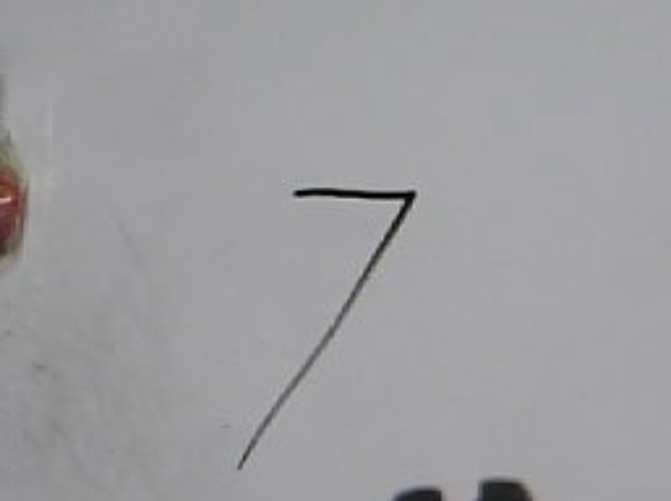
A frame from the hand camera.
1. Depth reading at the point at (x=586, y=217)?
36.9 cm.
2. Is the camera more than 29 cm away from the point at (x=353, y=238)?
Yes.
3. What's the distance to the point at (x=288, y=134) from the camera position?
42.8 cm.
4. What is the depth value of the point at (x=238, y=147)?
43.5 cm.
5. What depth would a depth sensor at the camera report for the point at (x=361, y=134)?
41.4 cm.
